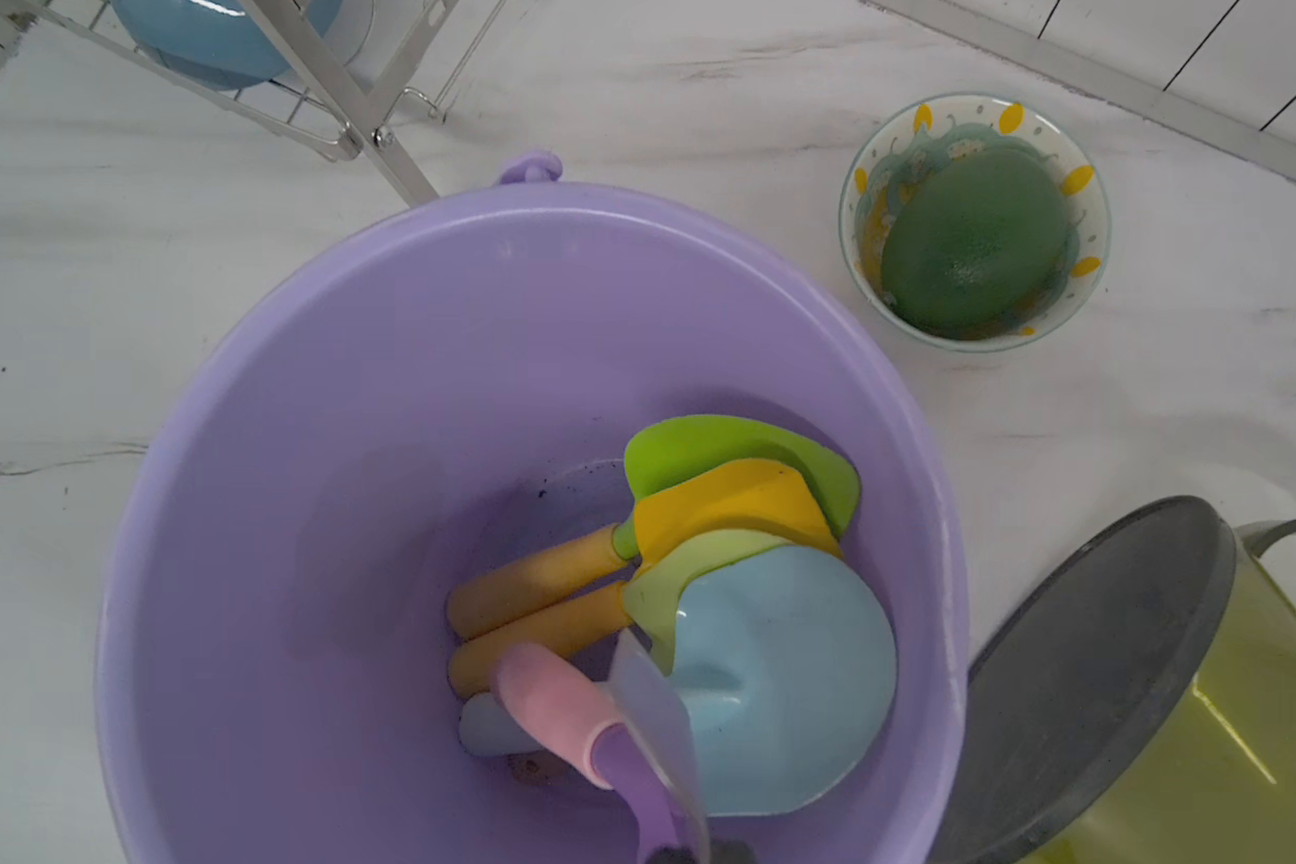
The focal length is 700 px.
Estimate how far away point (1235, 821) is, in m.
0.226
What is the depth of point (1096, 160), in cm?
38.2
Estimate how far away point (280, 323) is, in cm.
17.9
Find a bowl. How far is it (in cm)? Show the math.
Pixel: (939, 131)
Opposite edges: (879, 129), (1069, 318)
Size in the image = √((1069 − 879)² + (318 − 129)²) = 268 px
Physical size ≈ 11.9 cm
Distance from the camera = focal length × physical size / size in the image = 700 × 11.9 / 268 = 31.1 cm
